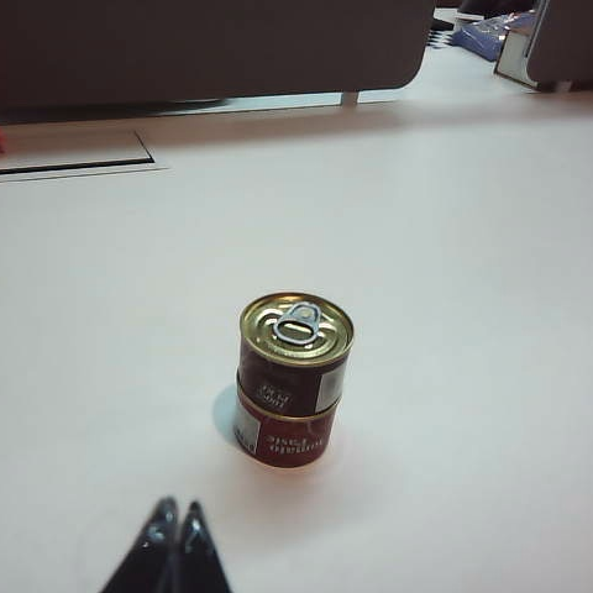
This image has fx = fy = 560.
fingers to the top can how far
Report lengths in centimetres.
about 17.5 cm

